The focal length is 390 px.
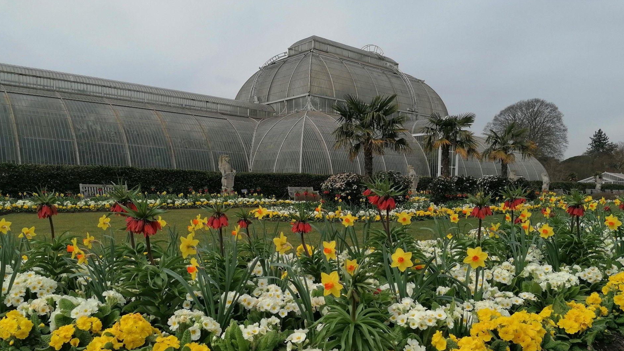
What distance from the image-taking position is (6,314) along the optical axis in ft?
7.98

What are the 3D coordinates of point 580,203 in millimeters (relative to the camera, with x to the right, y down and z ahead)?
(2783, 286, 3995)

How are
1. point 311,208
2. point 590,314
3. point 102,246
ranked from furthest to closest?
point 311,208 → point 102,246 → point 590,314

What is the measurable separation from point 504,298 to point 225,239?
7.64 feet

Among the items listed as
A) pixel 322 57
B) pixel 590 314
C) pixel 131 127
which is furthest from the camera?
pixel 322 57

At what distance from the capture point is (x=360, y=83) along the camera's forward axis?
115ft

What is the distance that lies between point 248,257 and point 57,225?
878cm

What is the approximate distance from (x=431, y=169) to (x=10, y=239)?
29571 millimetres

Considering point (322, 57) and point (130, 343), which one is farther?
point (322, 57)

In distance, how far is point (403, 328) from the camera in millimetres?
2229

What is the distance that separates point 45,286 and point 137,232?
874mm

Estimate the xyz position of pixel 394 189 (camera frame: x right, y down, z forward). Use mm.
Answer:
(687, 112, 3221)

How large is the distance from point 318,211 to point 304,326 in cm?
195

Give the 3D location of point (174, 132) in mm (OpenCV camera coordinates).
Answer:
(-8749, -2751, 24595)

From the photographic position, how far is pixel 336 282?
76.0 inches

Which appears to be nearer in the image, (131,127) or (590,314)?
(590,314)

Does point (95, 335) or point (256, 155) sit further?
point (256, 155)

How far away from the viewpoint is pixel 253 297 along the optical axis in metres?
2.46

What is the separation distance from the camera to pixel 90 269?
261cm

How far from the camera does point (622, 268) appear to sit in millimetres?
3759

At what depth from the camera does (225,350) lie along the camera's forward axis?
2.01 metres

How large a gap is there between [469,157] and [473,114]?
11.5 metres

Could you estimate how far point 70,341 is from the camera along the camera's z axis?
2070mm
